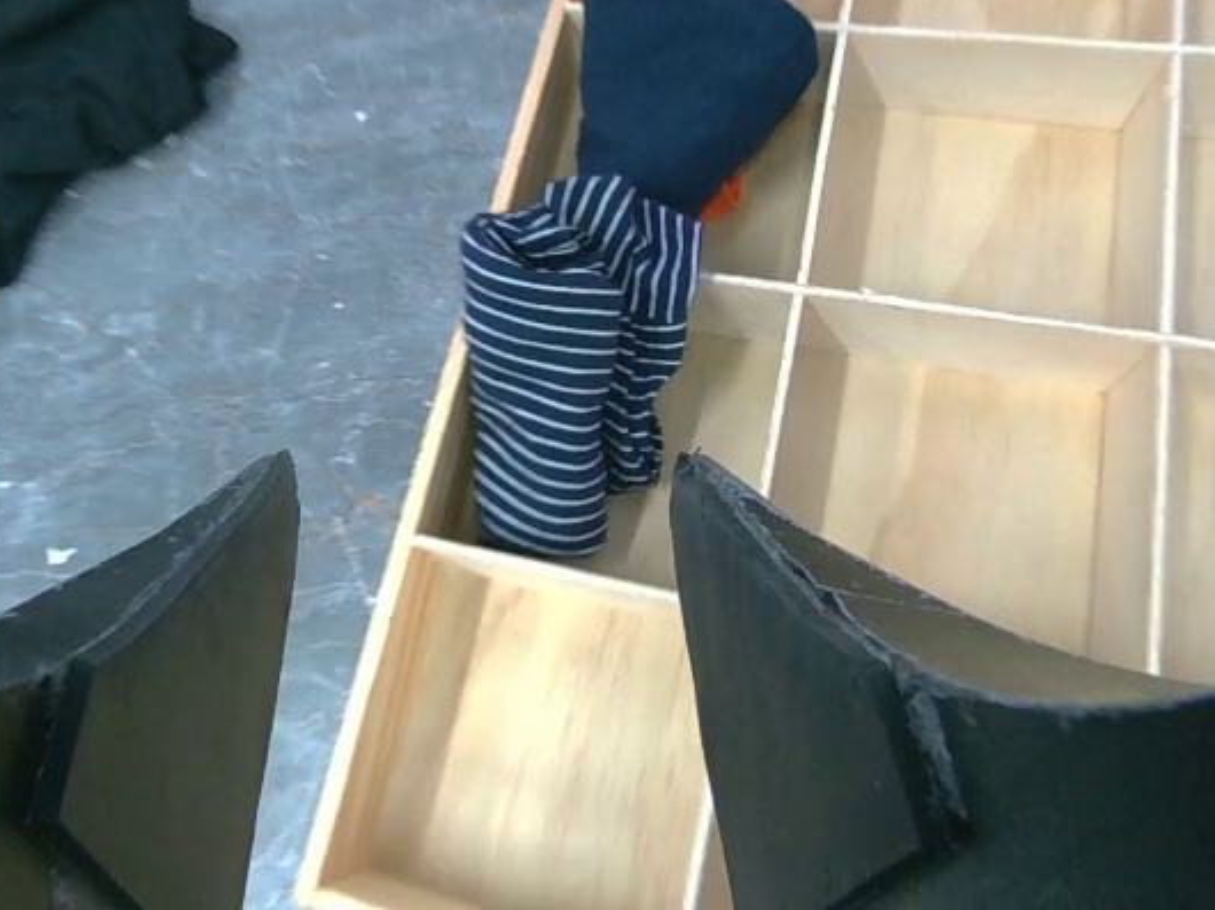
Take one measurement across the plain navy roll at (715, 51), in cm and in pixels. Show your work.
True size: about 8.3 cm
Edge pixels: (583, 48), (817, 55)
Apparent size = sqrt((817 - 583)^2 + (55 - 48)^2) = 234 px
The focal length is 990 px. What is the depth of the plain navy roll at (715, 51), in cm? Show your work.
Distance from the camera = focal length * true size / apparent size = 990 * 8.3 / 234 = 35.1 cm
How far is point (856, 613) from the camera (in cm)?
8.7
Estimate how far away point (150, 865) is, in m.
0.085
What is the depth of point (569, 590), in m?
0.327
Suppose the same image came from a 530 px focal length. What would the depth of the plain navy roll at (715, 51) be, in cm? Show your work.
Distance from the camera = focal length * true size / apparent size = 530 * 8.3 / 234 = 18.8 cm
